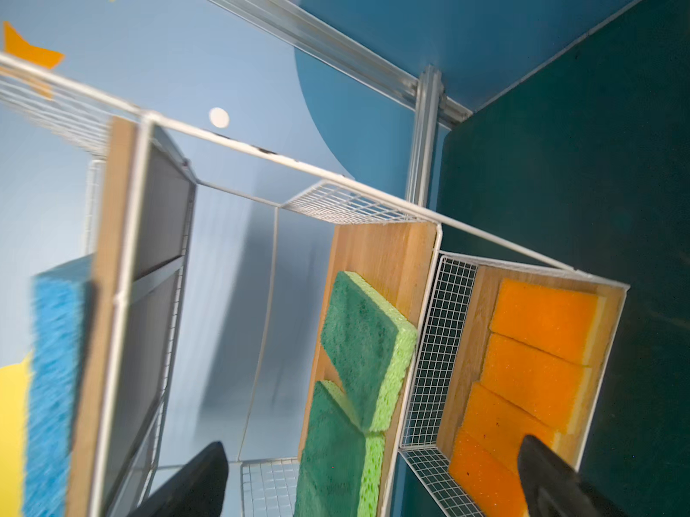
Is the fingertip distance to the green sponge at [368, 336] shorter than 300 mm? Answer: yes
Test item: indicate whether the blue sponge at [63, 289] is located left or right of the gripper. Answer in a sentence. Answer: That's left.
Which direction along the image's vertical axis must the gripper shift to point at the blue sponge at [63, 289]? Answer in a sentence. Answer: Move up in the image.
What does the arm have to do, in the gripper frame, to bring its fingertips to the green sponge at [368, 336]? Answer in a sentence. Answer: Shift 2 mm to the left, 48 mm down and 107 mm forward.
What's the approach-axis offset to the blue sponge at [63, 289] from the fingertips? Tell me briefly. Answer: 38 mm ahead.
